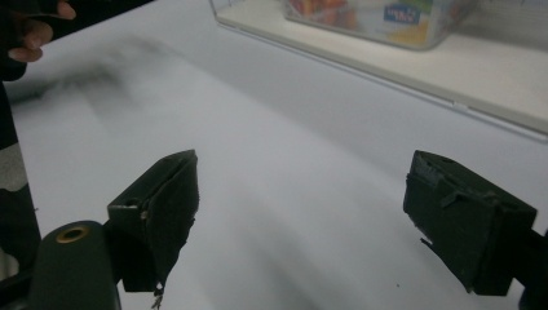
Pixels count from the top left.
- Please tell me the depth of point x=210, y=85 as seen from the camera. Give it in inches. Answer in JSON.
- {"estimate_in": 11.6}
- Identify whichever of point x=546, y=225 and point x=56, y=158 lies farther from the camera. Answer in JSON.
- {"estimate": "point x=56, y=158"}
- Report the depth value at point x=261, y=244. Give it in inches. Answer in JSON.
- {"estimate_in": 6.4}
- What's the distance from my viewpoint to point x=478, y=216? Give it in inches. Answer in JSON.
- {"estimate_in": 2.5}
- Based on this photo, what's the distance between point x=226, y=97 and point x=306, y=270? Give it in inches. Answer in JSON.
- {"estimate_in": 7.2}
